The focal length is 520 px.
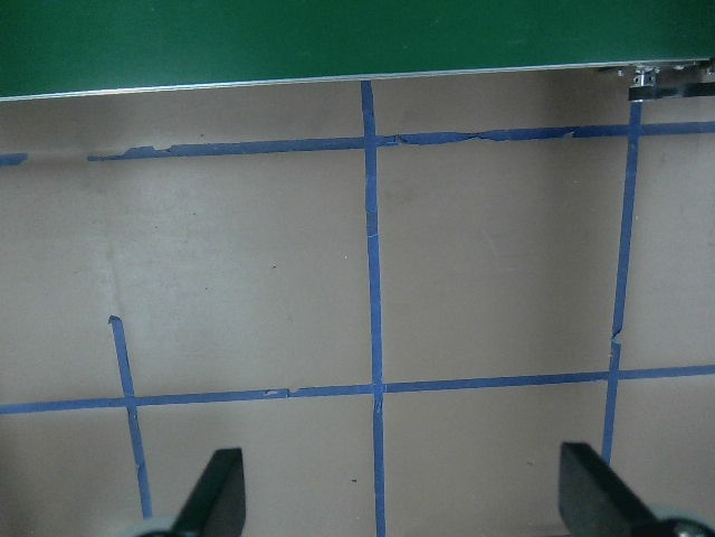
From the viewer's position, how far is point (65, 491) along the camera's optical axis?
53.7 centimetres

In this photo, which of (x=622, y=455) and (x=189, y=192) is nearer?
(x=189, y=192)

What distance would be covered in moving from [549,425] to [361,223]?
11.27 inches

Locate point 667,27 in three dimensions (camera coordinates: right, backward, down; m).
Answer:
(0.226, -0.379, -0.177)

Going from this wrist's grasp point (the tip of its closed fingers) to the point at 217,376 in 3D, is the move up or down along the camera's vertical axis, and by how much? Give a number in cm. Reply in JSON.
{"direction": "down", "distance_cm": 4.8}

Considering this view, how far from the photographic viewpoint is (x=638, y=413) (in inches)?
21.06

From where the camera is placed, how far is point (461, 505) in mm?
555

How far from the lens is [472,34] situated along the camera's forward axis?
0.38 meters

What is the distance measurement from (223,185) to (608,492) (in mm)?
412

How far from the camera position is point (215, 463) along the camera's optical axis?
0.443 ft

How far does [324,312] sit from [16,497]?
0.38 metres

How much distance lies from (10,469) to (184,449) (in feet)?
0.59

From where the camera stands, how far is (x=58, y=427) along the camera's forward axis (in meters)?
0.52

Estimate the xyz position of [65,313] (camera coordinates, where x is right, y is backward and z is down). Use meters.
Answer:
(-0.279, -0.491, 0.043)

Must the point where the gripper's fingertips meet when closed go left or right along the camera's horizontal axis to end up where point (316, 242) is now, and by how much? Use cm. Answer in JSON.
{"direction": "left", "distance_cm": 5.2}

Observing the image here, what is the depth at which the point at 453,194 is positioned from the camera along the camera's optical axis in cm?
47.5

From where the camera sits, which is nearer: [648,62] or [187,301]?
[648,62]

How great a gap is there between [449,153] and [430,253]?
0.303 ft

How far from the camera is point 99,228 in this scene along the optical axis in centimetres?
47.3

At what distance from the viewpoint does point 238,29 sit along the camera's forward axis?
1.220 ft

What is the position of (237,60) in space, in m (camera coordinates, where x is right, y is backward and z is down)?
(-0.088, -0.375, -0.150)

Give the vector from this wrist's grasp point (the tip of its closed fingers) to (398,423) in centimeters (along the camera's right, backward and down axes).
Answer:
(2.7, -36.9, 10.0)

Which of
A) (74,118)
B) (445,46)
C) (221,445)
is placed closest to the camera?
(445,46)

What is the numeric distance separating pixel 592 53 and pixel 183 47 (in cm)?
29.7

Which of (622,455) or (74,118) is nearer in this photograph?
(74,118)

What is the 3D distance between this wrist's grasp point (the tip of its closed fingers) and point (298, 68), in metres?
0.30

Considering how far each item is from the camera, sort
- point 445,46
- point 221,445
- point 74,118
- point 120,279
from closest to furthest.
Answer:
point 445,46 < point 74,118 < point 120,279 < point 221,445
